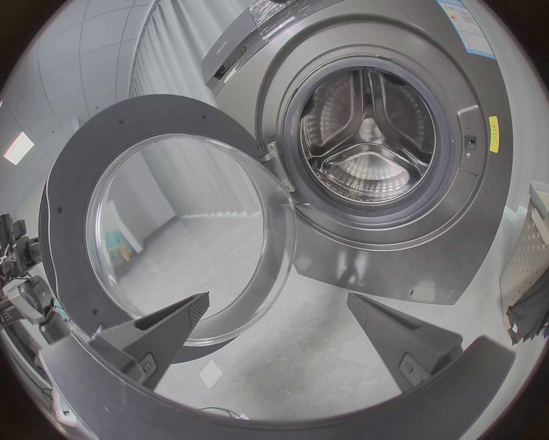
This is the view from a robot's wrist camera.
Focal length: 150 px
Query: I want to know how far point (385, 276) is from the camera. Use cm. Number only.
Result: 34
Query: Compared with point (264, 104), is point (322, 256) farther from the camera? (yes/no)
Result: yes
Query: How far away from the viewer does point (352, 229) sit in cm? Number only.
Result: 33
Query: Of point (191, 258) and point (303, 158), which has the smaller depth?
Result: point (303, 158)
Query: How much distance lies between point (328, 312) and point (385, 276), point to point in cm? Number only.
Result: 23
